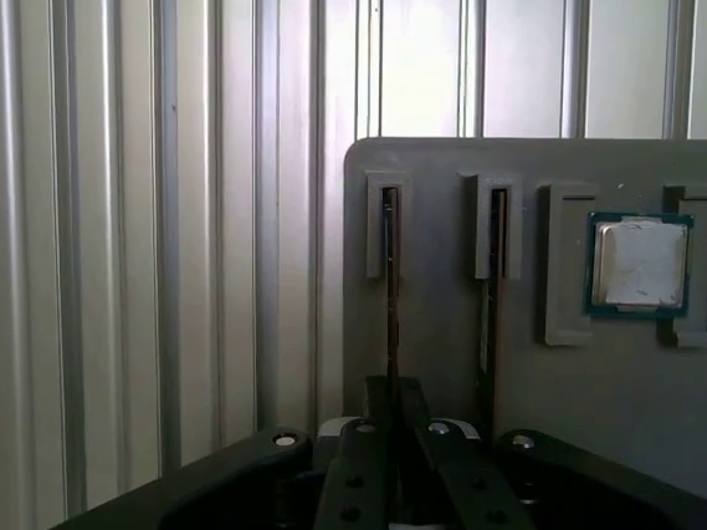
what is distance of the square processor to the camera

Maybe 17.0 cm.

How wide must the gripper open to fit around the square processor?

Looks like 3.5 cm.

